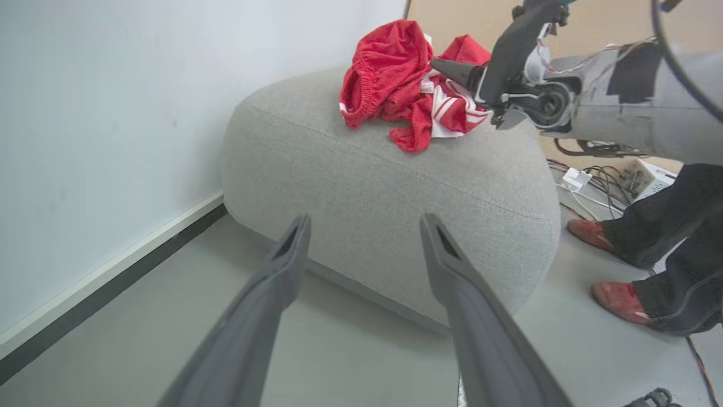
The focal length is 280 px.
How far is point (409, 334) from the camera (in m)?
0.510
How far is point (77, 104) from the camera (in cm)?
30.1
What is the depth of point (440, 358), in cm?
49.2
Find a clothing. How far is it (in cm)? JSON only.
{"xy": [395, 91], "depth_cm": 40.2}
